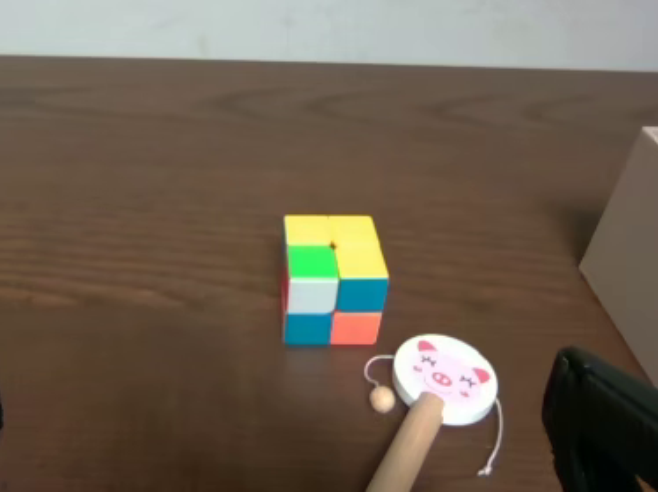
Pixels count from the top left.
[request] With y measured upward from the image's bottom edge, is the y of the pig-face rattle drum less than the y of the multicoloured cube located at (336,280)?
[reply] yes
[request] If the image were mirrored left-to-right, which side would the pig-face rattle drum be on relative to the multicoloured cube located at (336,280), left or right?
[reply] left
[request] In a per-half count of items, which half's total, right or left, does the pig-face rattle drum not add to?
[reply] left
